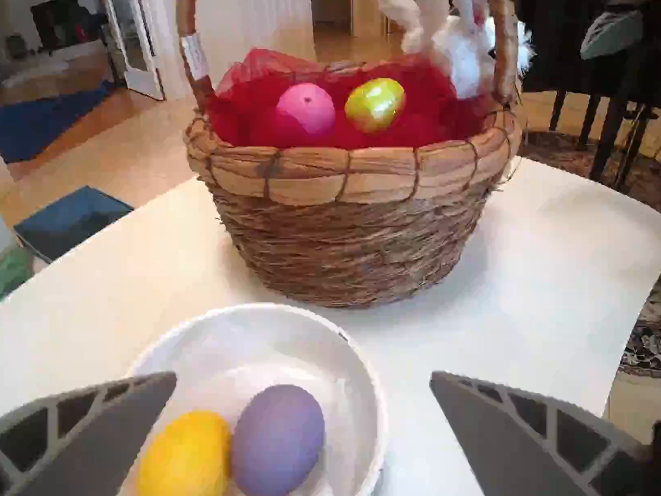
Turning the image 90 degrees clockwise, in which half would the white plush bunny land, bottom or top?
Bottom
After a 180-degree roll of the camera about its lens axis, is the white plush bunny pictured to the right or left of the purple egg located at (280, 441)?
Left
Cutting away the image from the bottom up, is the white plush bunny gone before the purple egg located at (280, 441)?
No
If the yellow egg located at (181, 465) and the pink egg located at (306, 108) traded places, would the yellow egg located at (181, 465) then be on the left or right of the pink egg located at (306, 108) in the photo?
Right
If the picture loses rows of pixels from its top, does the pink egg located at (306, 108) outlast the yellow egg located at (181, 465)?
No
To push the yellow egg located at (181, 465) aside, should the gripper travel along the left or right part of the frame?
Left
